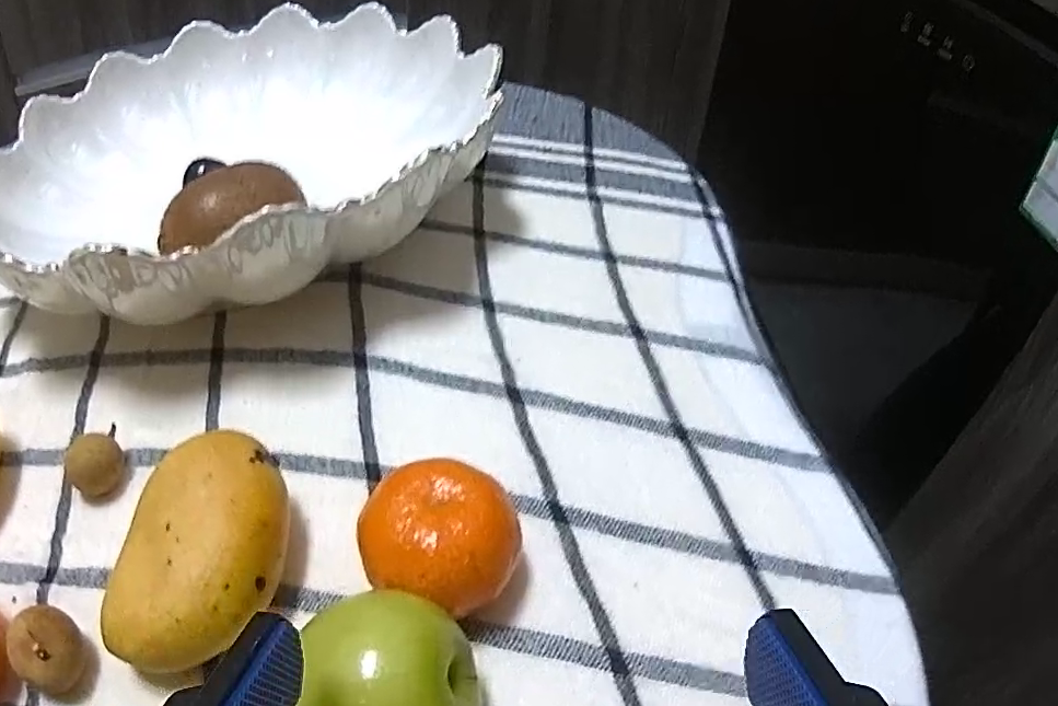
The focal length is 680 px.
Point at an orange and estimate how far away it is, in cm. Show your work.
Pixel: (436, 529)
Opposite edges: (364, 505), (516, 560)
Size in pixels = √((516 − 364)² + (560 − 505)²) = 162 px
True size ≈ 4.4 cm
Distance from the camera = focal length × true size / size in pixels = 680 × 4.4 / 162 = 18.5 cm
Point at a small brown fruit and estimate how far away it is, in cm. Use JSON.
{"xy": [47, 647], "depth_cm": 14.9}
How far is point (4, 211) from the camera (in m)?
0.254
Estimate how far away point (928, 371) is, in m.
0.446
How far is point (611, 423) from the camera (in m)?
0.245
